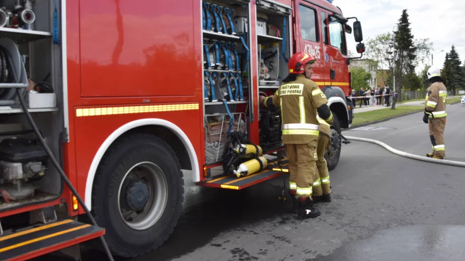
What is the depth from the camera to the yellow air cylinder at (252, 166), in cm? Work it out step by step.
Edges: (234, 173), (267, 160)
Real span parallel to the image plane ≈ 42.7 cm
Apparent span = √((267 − 234)² + (173 − 160)²) = 35 px
Focal length ≈ 420 px
Distance from the camera = focal length × real span ÷ apparent span = 420 × 42.7 ÷ 35 = 512.4 cm
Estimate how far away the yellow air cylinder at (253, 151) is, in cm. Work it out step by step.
Edges: (243, 153), (262, 152)
Real span parallel to the image plane ≈ 24.0 cm
Apparent span = √((262 − 243)² + (153 − 152)²) = 19 px
Distance from the camera = focal length × real span ÷ apparent span = 420 × 24.0 ÷ 19 = 530.5 cm
